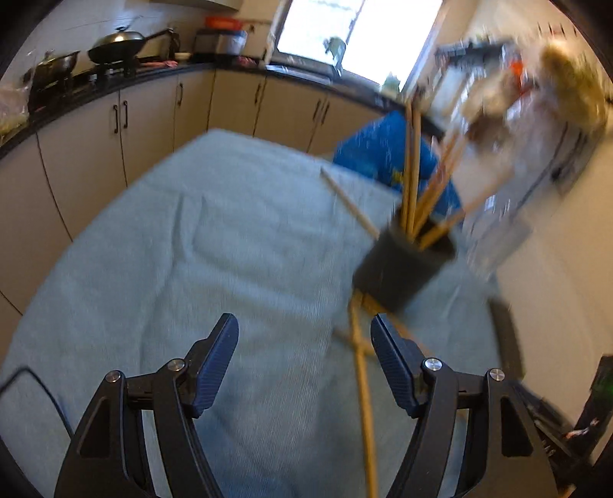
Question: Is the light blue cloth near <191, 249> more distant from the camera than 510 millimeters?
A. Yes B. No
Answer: B

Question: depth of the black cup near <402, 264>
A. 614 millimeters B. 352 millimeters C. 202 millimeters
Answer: C

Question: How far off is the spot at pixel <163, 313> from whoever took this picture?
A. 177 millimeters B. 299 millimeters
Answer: A

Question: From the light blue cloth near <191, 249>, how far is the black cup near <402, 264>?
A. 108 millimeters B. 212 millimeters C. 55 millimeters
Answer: B

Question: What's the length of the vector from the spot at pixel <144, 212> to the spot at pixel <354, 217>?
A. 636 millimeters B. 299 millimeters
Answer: B

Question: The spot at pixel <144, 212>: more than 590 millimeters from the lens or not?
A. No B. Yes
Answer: A

